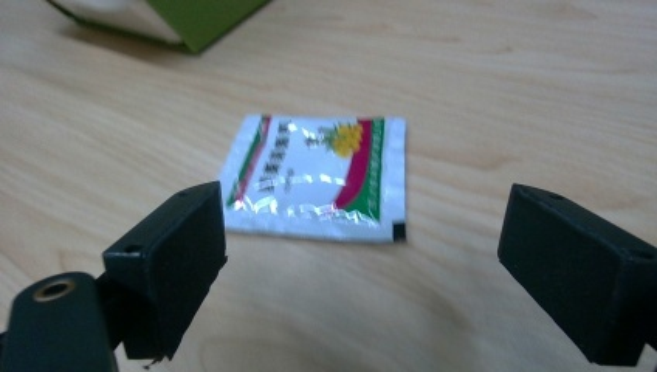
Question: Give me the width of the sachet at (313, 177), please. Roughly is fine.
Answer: ~8 centimeters.

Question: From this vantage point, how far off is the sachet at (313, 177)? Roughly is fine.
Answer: ~15 centimeters.

